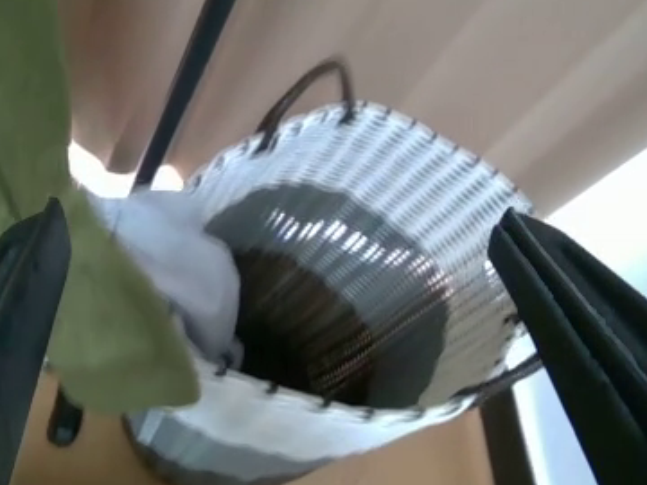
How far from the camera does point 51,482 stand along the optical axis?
69.2 centimetres

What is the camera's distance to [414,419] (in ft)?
1.566

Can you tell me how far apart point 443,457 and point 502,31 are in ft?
2.231

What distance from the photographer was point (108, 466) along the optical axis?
737mm

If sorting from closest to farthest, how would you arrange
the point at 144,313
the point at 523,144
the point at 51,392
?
the point at 144,313 → the point at 51,392 → the point at 523,144

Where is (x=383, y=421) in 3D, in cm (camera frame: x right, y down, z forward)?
(4.7, 14.2, 46.9)

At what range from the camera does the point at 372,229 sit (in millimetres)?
854

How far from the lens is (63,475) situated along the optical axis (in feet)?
2.308

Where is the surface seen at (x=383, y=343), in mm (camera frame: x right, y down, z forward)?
(86, 150, 874)

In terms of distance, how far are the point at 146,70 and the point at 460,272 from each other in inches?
21.70

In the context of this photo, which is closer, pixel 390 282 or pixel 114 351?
pixel 114 351

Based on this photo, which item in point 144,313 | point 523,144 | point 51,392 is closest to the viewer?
point 144,313

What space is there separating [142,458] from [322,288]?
0.367 metres

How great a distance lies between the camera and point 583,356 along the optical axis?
0.126 m

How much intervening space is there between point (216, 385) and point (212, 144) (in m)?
0.667

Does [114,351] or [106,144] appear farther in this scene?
[106,144]

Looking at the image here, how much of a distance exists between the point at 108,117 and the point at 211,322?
60.0cm

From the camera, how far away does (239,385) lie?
16.83 inches

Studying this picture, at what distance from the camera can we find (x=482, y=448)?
1.076 meters

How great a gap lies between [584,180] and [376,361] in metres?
0.537

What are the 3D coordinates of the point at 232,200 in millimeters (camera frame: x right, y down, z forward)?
(-105, -48, 673)

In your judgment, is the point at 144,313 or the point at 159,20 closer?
the point at 144,313

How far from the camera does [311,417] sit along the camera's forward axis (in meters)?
0.459
